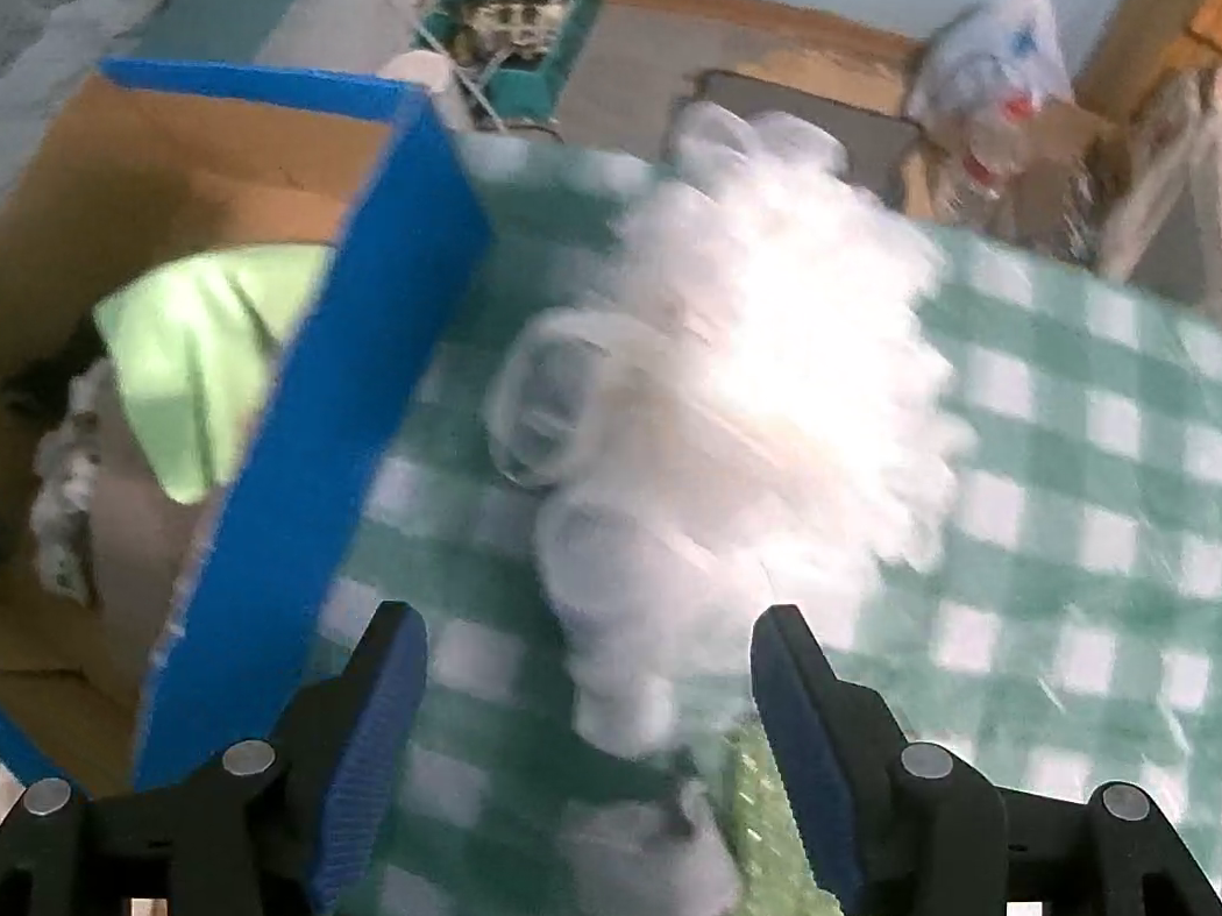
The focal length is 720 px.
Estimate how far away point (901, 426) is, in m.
0.202
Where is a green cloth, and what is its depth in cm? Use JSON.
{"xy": [194, 335], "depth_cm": 26.8}
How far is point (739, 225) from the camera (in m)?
0.214
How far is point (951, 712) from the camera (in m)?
0.256
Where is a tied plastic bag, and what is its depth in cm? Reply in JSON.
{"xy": [737, 435], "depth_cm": 19.5}
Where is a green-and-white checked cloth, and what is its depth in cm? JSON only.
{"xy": [1177, 534], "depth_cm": 25.8}
